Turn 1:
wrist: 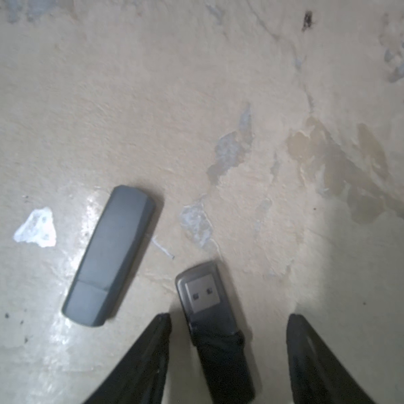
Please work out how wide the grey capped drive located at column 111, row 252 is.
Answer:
2.0 centimetres
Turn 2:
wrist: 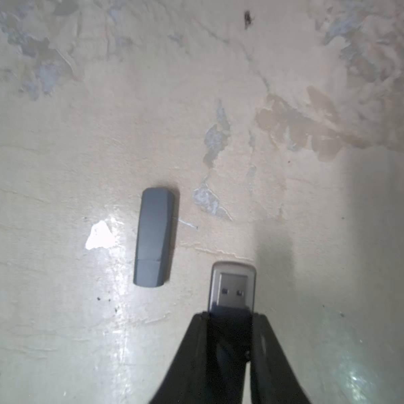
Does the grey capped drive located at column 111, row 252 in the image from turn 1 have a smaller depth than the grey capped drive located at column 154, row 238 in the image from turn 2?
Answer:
yes
